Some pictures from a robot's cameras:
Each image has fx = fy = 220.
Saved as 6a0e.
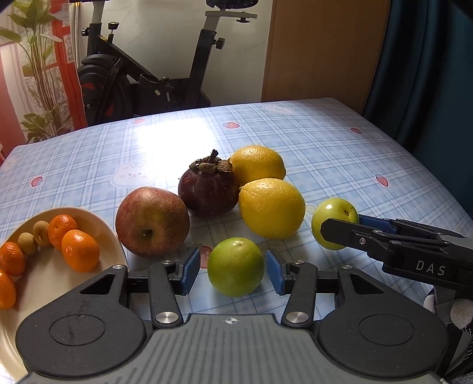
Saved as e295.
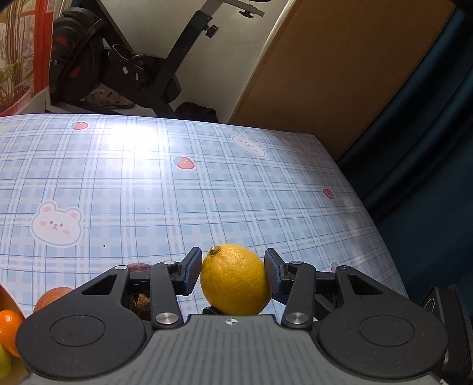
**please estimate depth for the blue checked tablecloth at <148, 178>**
0.259 metres

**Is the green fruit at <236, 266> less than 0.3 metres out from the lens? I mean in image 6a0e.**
Yes

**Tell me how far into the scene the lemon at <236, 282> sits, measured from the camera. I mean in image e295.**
0.133 metres

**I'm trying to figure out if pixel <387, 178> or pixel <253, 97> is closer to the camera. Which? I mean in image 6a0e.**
Pixel <387, 178>

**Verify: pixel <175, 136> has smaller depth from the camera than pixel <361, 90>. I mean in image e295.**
Yes

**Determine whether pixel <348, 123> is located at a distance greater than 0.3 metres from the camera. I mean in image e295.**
Yes

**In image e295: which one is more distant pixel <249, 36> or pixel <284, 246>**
Pixel <249, 36>

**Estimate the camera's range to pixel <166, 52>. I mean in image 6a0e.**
0.999 metres

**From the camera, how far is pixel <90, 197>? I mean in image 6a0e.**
0.240 metres

